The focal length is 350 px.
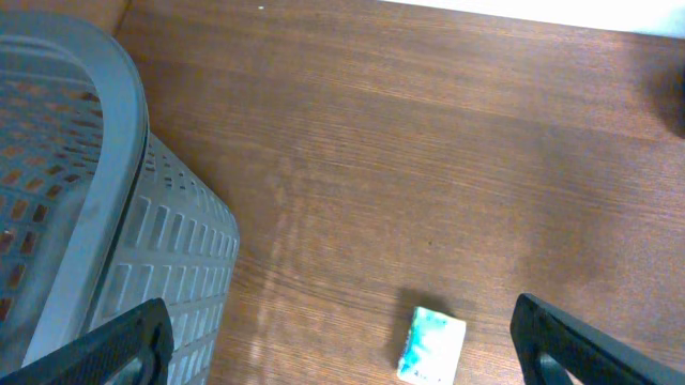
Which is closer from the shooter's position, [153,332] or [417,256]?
[153,332]

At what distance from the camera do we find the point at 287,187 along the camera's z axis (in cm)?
43.7

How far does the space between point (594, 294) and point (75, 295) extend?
45.4cm

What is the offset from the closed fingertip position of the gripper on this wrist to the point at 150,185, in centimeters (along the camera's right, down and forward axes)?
(-11.1, -3.8, 10.5)

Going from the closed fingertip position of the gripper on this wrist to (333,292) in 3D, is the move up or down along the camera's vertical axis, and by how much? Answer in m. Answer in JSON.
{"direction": "down", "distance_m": 0.080}

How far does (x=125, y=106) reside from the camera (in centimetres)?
15.8

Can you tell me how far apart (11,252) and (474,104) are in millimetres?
549

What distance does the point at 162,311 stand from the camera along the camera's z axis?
0.301 ft

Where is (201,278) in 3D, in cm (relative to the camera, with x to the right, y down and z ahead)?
(-12.6, 7.5, 30.5)

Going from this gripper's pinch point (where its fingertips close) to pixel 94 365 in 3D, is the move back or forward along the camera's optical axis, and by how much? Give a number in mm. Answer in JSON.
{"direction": "back", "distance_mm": 28}

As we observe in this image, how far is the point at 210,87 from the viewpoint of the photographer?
485 millimetres

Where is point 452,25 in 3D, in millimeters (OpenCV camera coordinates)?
(149, -233, 477)

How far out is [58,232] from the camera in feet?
1.324

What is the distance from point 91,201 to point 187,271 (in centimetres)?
13.5

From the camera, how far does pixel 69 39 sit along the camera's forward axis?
0.561 ft

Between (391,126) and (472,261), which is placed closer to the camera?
(472,261)

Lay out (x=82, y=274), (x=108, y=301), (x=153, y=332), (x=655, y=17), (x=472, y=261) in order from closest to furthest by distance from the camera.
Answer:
(x=153, y=332), (x=82, y=274), (x=108, y=301), (x=472, y=261), (x=655, y=17)

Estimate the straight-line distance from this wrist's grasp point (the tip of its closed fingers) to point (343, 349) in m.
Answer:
0.319

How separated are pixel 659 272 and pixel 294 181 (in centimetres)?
42.3

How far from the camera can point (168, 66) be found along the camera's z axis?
501mm

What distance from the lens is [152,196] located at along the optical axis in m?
0.204

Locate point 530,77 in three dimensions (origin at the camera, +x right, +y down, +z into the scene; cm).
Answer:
(24.1, -15.0, 44.7)

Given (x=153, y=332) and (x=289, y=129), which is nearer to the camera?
(x=153, y=332)

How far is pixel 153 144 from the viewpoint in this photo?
21.5 cm

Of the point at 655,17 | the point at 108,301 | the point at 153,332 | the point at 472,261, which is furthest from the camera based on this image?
the point at 655,17

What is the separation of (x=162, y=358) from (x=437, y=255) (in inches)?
13.64

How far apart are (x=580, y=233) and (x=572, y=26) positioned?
281 mm
